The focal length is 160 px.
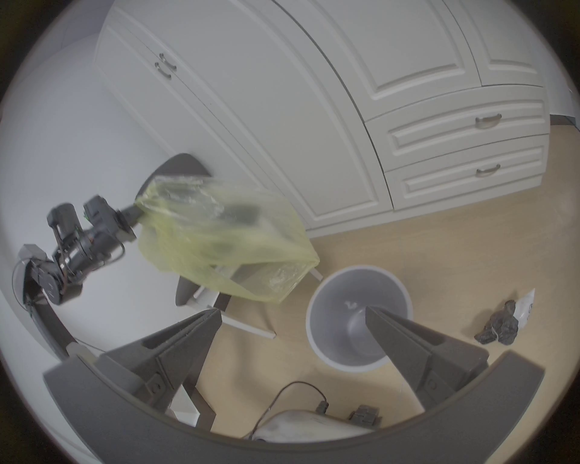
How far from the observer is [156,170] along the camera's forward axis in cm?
52.7

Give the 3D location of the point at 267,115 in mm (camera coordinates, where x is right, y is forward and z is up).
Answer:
(-68, 420, 370)

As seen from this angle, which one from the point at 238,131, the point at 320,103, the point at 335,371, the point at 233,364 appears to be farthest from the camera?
the point at 233,364

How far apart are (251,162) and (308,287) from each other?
1.927 ft

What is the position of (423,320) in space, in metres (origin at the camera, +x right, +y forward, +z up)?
(0.399, 0.335, -0.259)

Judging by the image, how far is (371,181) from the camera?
505mm

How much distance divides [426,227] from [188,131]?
1.052 metres

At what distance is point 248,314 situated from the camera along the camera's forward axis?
79.5 cm

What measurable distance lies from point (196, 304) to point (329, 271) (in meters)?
0.537

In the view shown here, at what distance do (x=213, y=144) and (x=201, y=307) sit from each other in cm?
60.5

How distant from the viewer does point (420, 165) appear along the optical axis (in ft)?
1.274

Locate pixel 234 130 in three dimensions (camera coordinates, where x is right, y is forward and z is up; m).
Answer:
(-0.199, 0.485, 0.367)

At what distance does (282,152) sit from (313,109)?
183mm

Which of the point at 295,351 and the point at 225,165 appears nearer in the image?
the point at 295,351

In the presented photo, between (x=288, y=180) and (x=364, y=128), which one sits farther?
(x=288, y=180)

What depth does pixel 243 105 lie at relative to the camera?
0.405 m

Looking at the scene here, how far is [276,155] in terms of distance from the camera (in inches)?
20.97

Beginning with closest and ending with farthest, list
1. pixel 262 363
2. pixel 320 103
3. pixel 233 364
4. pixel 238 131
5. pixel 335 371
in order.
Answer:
pixel 320 103 < pixel 335 371 < pixel 238 131 < pixel 262 363 < pixel 233 364

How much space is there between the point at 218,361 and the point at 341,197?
1.059 metres

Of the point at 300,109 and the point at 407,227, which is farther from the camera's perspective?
the point at 407,227

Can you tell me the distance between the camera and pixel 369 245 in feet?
2.067

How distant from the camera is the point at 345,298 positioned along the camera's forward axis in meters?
0.420

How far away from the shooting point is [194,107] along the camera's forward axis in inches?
16.76
